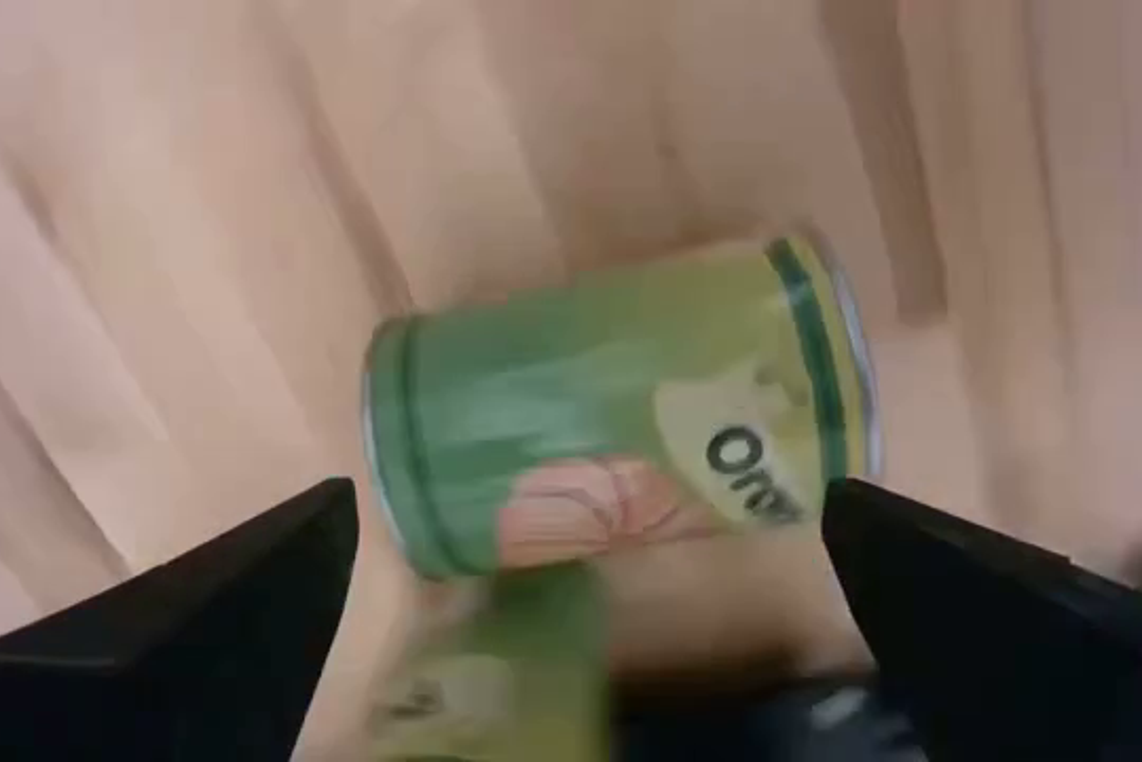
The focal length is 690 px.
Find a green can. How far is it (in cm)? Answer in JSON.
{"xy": [605, 413], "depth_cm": 13.4}
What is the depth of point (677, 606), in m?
0.233
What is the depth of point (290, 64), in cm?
17.7
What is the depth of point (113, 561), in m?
0.246
